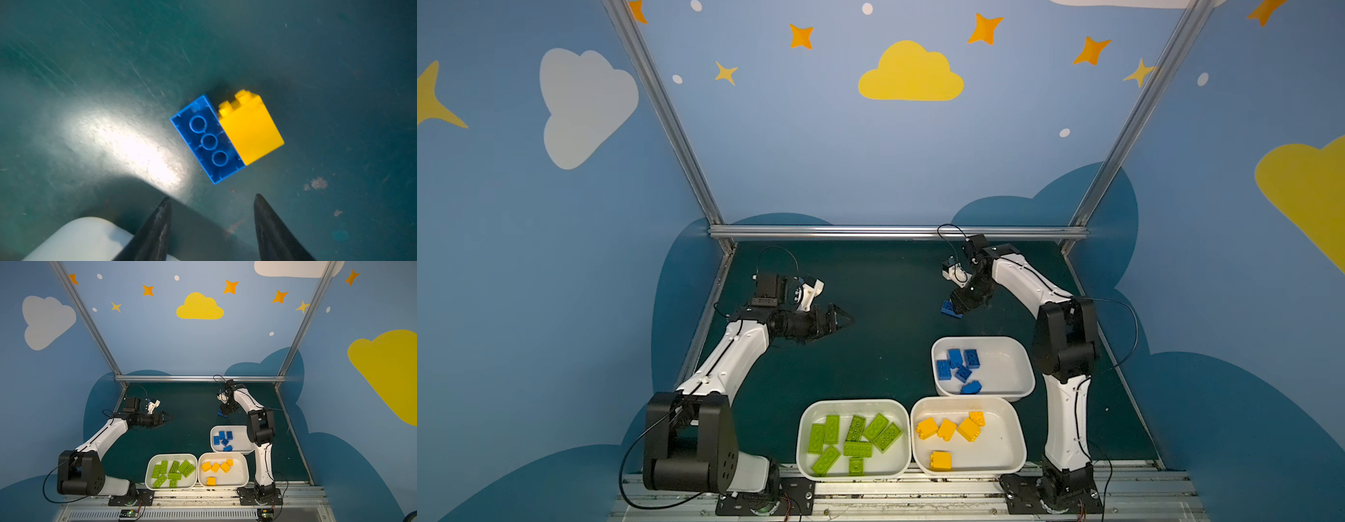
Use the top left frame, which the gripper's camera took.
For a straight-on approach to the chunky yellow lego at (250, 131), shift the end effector 3.0 centimetres right and 3.6 centimetres up.
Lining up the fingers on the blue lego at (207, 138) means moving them 0.0 centimetres left and 2.4 centimetres up.
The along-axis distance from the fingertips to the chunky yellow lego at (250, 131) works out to 2.7 centimetres.
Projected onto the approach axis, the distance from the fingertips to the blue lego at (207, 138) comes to 3.7 centimetres.
